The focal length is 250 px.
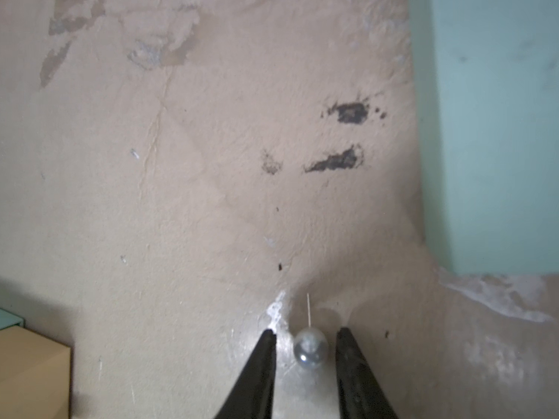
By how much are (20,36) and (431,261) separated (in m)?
0.270

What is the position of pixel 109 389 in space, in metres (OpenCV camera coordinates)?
(-0.096, 0.096, 0.155)

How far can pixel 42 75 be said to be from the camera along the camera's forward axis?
17.1cm

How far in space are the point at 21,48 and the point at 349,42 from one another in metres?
0.214

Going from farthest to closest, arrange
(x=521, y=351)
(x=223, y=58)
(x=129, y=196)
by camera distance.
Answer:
(x=129, y=196)
(x=223, y=58)
(x=521, y=351)

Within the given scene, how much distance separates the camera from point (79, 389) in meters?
0.166

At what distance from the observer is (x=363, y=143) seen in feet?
0.301

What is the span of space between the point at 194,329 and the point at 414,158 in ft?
0.400

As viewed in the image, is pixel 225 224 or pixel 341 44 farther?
pixel 225 224

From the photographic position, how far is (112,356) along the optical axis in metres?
0.153

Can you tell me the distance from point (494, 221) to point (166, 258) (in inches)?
5.32

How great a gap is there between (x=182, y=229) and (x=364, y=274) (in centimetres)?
8.9

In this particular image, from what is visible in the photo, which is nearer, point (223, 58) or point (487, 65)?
point (487, 65)

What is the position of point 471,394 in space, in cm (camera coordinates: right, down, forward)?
(6.7, 6.0, 8.0)

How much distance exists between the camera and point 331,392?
0.330 ft

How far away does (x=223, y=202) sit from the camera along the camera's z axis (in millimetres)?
119

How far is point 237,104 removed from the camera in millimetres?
115

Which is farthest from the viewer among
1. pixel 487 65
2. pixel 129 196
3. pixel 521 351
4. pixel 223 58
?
pixel 129 196

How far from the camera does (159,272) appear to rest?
0.448 feet

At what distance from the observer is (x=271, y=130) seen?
0.108 meters

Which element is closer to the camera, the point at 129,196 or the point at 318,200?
the point at 318,200

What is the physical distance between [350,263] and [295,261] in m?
0.023

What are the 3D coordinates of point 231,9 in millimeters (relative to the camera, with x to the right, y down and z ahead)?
(-21, -84, 115)
